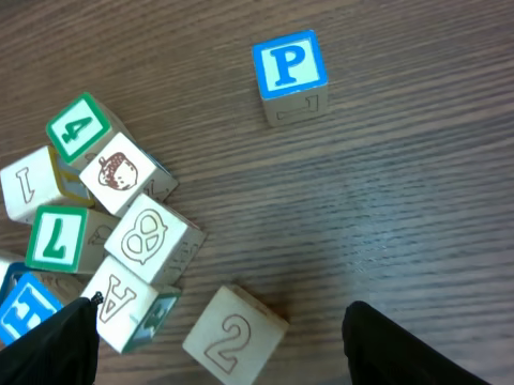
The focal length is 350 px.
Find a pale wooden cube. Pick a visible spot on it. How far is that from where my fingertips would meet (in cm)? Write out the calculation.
Where the fingertips would meet: at (228, 318), depth ≈ 9.5 cm
Pale wooden cube: at (236, 336), depth ≈ 13.3 cm
Ahead = object depth - fingertip depth = 13.3 - 9.5 = 3.8 cm
Right of the fingertips ≈ 0.3 cm
Down from the fingertips ≈ 2.1 cm
Total distance = sqrt(ahead^2 + right^2 + down^2) = sqrt(3.8^2 + 0.3^2 + 2.1^2) = 4.4 cm
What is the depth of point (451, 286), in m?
0.147
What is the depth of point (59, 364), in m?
0.073
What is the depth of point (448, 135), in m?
0.162
